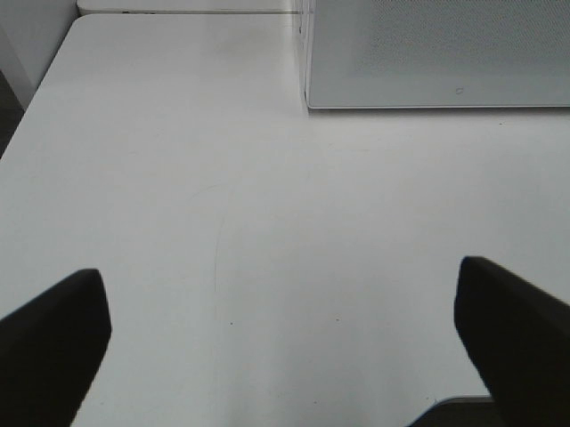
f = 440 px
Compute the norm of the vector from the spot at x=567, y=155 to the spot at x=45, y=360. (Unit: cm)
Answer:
56.9cm
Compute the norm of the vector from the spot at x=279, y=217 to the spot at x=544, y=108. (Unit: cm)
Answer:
37.6cm
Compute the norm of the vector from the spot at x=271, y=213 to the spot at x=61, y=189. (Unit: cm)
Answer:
22.9cm
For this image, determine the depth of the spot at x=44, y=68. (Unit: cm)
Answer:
62.0cm
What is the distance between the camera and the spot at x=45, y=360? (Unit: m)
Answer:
0.092m
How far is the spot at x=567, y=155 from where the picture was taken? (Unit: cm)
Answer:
51.1cm
